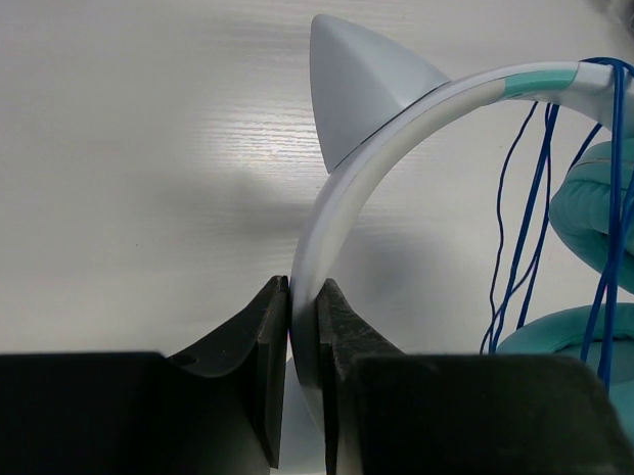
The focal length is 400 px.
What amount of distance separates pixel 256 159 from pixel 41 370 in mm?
227

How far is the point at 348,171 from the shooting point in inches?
4.65

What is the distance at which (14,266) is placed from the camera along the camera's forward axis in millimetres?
212

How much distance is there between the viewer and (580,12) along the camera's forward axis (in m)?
0.331

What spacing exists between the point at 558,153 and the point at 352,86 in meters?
0.275

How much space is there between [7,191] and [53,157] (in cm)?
2.9

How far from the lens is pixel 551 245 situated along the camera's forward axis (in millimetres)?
321

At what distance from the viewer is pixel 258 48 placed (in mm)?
253

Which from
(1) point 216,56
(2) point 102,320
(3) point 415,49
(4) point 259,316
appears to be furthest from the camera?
(3) point 415,49

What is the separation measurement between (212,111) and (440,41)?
175mm

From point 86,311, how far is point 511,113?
1.066 feet

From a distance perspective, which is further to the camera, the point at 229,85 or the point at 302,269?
the point at 229,85

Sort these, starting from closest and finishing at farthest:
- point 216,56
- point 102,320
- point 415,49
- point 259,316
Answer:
point 259,316 < point 102,320 < point 216,56 < point 415,49

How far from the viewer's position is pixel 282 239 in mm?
256

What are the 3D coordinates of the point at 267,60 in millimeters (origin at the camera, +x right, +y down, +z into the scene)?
(-31, -112, 254)

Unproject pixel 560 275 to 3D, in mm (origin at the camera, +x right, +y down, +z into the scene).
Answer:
(200, 31, 324)

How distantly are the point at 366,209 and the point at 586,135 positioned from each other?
0.698 ft

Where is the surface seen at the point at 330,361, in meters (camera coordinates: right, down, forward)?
(0.003, 0.023, 0.074)

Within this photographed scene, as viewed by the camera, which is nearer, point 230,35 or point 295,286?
point 295,286

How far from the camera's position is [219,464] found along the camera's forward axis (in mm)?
61

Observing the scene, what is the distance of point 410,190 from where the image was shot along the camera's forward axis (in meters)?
0.283

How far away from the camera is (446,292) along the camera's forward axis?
0.291 meters

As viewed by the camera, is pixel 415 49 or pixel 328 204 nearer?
pixel 328 204
